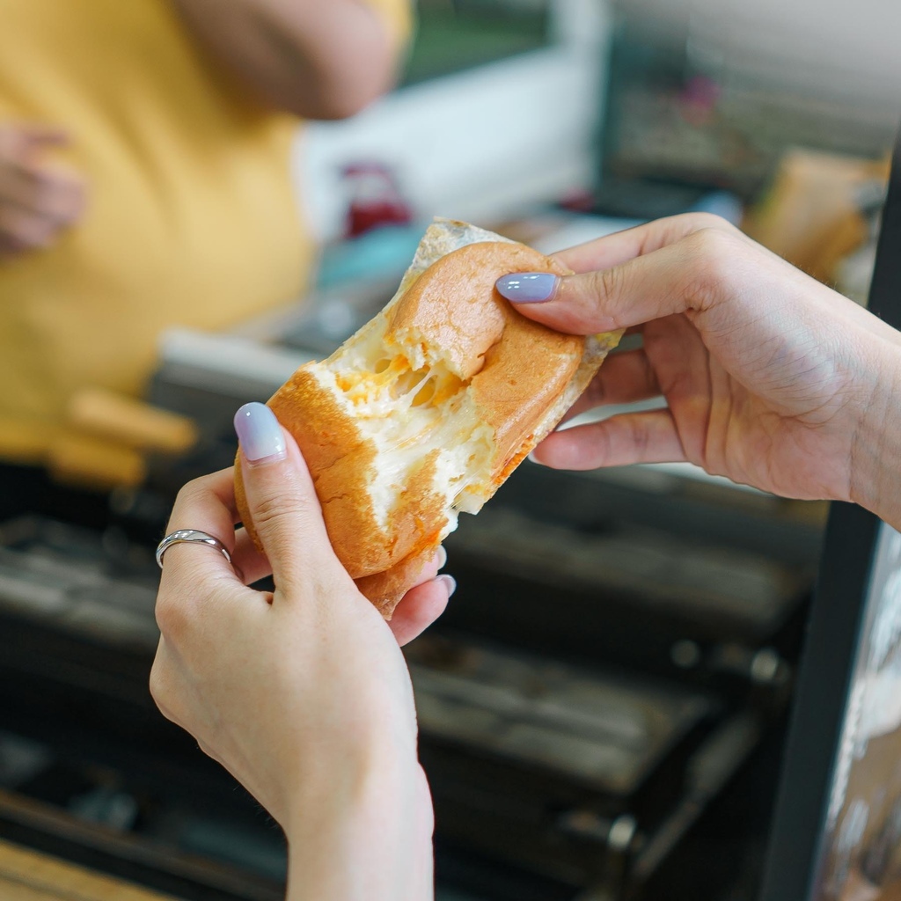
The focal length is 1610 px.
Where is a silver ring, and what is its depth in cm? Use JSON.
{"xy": [189, 538], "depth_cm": 43.0}
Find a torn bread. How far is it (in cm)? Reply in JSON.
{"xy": [429, 406], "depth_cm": 45.4}
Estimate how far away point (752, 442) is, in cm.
50.8
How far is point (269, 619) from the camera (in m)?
0.40
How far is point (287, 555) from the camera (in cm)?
40.8
